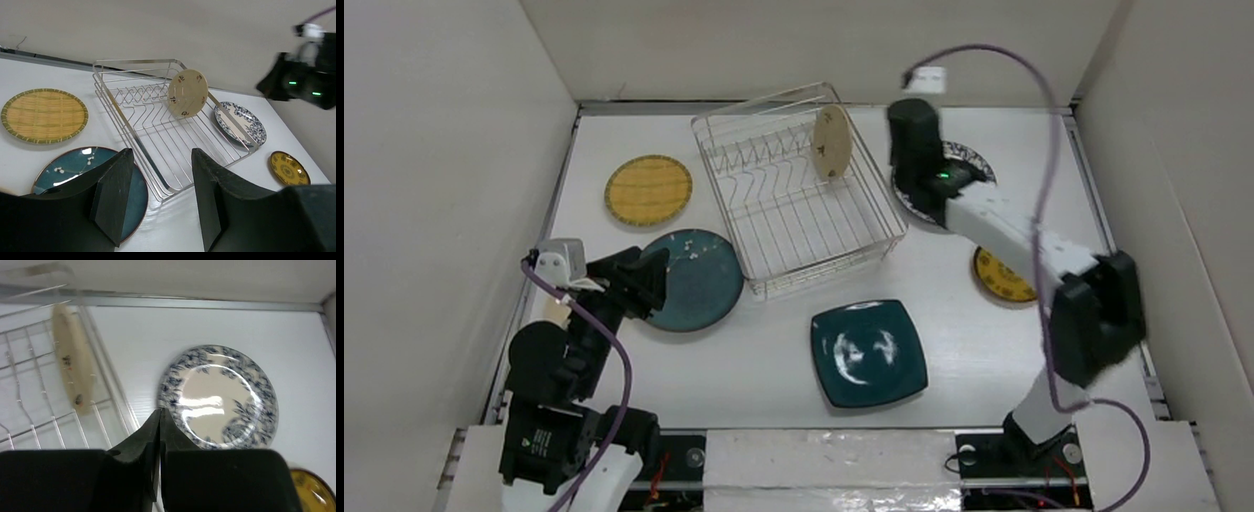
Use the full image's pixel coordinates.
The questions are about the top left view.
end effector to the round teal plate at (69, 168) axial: 12.1 cm
